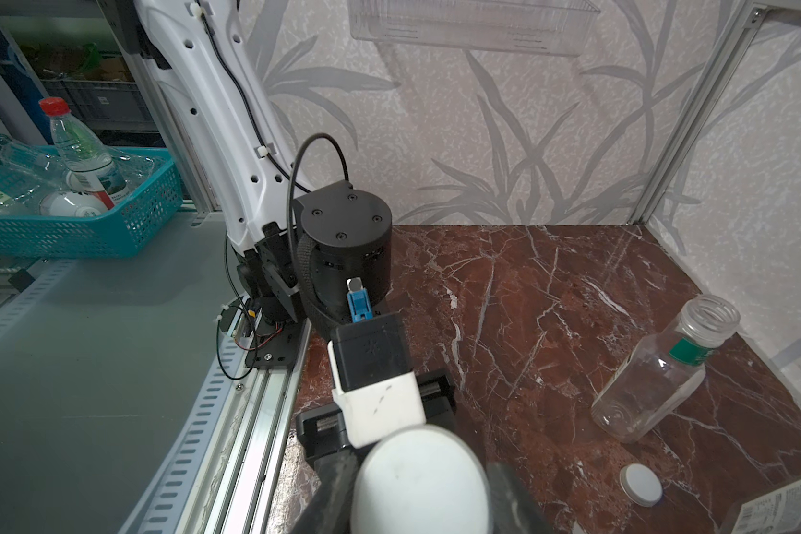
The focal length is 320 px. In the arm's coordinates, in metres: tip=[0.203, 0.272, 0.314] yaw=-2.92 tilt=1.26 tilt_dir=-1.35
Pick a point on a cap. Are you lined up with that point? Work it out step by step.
Cap: pixel (419, 489)
Going straight down, the gripper lands at: (421, 475)
Gap right in the picture: about -0.001 m
Gap up in the picture: about -0.006 m
Picture right, in the arm's axes = (cos(yaw), sin(yaw)) = (cos(-2.92), sin(-2.92)) = (-0.976, -0.220)
Picture up, in the arm's axes = (-sin(yaw), cos(yaw)) = (0.220, -0.976)
Move = gap right * picture right + gap up * picture up = -0.001 * (-0.976, -0.220) + (-0.006) * (0.220, -0.976) = (0.000, 0.006) m
New position = tip + move = (0.203, 0.272) + (0.000, 0.006) = (0.203, 0.278) m
Distance to move = sqrt(0.000^2 + 0.006^2) = 0.006 m
Lined up (within 0.02 m)? 0.006 < 0.02, so yes
